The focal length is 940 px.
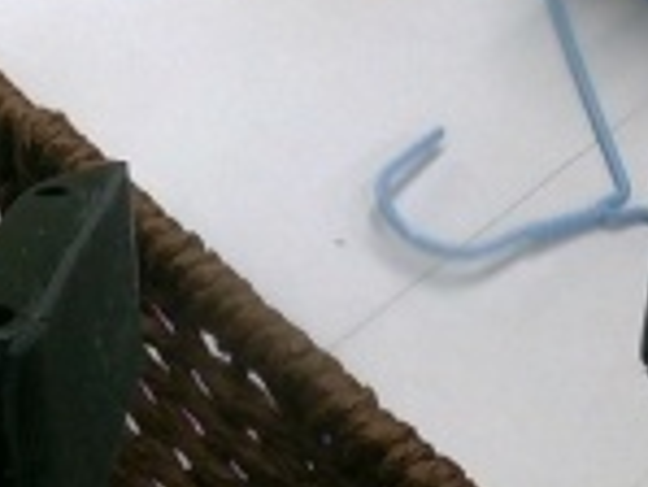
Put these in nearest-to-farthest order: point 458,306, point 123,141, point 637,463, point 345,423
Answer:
1. point 345,423
2. point 637,463
3. point 458,306
4. point 123,141

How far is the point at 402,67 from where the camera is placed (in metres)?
0.378

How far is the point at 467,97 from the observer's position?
37.2 centimetres

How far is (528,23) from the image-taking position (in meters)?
0.414

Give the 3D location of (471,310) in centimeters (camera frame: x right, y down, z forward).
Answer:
(4.7, 2.2, 29.8)

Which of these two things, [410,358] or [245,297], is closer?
[245,297]

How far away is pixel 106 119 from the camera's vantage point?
1.094 feet

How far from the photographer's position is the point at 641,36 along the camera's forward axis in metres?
0.419

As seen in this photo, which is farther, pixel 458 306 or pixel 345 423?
pixel 458 306

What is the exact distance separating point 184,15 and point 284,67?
48 millimetres

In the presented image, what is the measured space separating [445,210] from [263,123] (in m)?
0.073

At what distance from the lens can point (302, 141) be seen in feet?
1.118

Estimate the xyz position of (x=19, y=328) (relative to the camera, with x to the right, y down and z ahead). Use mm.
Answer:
(-25, 7, 77)

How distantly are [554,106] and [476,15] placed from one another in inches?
2.41

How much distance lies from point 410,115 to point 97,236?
27.2cm

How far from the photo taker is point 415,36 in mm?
393

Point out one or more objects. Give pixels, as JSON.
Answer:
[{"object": "hanger", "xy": [597, 123]}]

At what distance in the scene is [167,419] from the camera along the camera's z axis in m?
0.172
